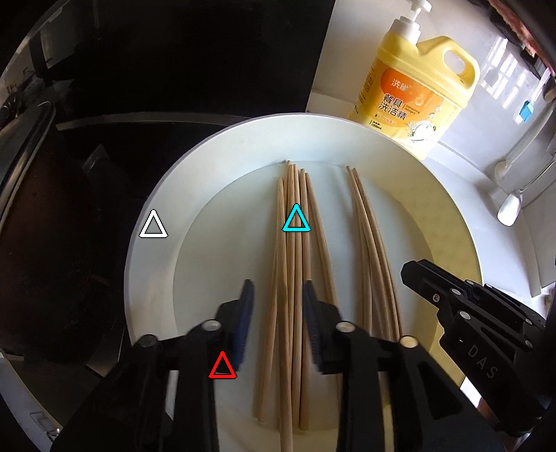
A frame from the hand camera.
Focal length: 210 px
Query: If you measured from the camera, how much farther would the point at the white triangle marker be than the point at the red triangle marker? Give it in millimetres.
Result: Approx. 55 mm.
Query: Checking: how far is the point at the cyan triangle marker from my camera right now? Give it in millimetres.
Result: Approx. 184 mm.
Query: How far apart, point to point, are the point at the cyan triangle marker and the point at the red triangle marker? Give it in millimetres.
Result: Approx. 138 mm.
